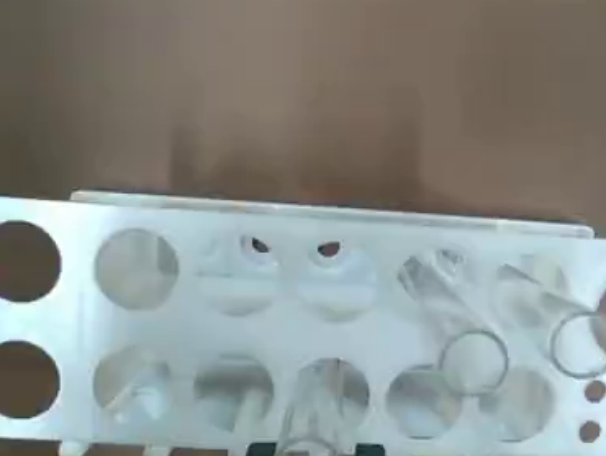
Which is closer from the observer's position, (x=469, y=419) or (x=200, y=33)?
(x=469, y=419)

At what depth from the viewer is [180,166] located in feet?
0.893

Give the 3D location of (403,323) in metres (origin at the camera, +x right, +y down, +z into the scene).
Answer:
(0.029, 0.027, 0.178)

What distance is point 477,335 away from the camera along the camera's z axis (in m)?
0.170

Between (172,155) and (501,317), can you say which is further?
(172,155)

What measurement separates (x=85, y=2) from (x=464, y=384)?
0.211 m

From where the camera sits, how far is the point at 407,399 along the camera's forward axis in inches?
7.31

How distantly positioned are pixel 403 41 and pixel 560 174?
0.088 m

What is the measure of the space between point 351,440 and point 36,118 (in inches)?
7.28

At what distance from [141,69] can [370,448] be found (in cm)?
18.7

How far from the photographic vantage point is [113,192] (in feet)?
0.897

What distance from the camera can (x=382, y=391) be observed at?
0.180 metres

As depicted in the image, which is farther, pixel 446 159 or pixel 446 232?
pixel 446 159

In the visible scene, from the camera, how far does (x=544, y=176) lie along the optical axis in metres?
0.270

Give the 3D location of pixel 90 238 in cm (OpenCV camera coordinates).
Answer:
(-5.8, 0.3, 17.9)

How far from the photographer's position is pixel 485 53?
10.52 inches

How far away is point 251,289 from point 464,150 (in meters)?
0.130

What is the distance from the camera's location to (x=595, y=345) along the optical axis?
168mm

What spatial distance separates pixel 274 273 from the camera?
18.5 cm

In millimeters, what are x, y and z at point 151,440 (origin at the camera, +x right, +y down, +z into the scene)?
(-44, 62, 184)
